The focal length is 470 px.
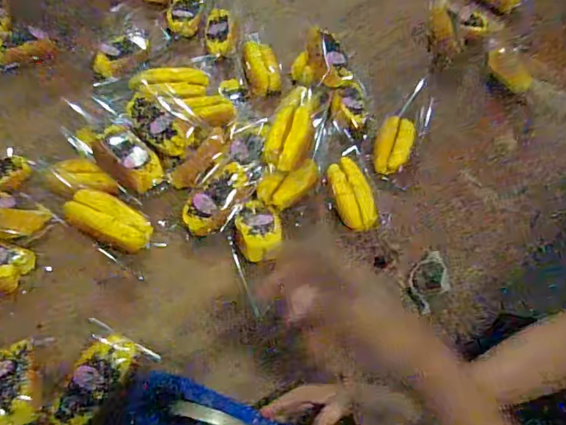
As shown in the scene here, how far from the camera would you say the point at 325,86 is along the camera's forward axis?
0.85m

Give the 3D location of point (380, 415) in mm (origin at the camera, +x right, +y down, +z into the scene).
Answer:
(97, 204, 478)

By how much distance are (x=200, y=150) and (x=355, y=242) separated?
284mm

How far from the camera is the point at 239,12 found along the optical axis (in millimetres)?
1005

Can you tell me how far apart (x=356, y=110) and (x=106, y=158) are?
0.45 metres

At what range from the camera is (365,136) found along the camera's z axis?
86.7 cm

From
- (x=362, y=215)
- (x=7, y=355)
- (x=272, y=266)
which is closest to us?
(x=7, y=355)

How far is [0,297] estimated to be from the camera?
0.61 m

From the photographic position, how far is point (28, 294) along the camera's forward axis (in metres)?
0.63

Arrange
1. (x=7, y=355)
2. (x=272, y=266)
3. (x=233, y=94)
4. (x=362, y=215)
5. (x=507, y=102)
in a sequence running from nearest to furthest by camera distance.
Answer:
1. (x=7, y=355)
2. (x=272, y=266)
3. (x=362, y=215)
4. (x=233, y=94)
5. (x=507, y=102)

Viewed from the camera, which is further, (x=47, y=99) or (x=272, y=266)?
(x=47, y=99)

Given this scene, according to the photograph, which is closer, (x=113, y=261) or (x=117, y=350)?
(x=117, y=350)

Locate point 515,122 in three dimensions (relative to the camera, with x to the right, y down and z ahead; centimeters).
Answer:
(45.5, -17.7, 93.9)

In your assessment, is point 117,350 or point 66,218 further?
point 66,218

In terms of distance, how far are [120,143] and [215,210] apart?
186 mm

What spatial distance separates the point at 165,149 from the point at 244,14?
459 mm

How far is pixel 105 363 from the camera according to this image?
1.813ft

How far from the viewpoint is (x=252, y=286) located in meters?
0.67

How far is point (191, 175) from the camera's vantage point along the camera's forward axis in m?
0.73

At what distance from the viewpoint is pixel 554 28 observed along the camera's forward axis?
1.21m

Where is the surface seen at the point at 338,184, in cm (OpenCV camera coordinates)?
(8.8, -4.5, 75.0)

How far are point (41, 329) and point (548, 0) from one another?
1384 mm

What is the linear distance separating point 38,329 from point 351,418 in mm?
422
